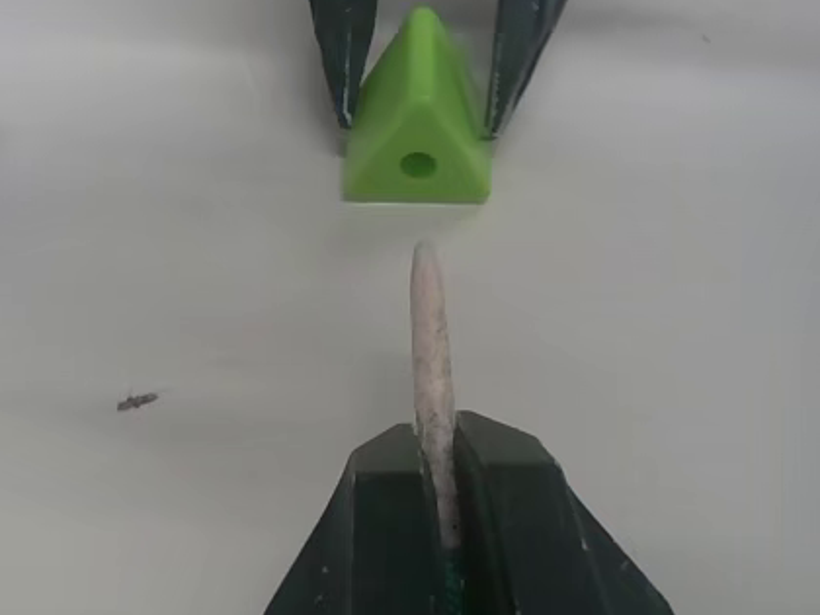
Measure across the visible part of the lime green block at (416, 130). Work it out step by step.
Real span ≈ 4.1 cm
Opposite edges: (416, 8), (416, 204)
Span in pixels = 204 - 8 = 196 px
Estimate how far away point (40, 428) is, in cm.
13.5
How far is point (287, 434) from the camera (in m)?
0.132
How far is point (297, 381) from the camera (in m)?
0.137
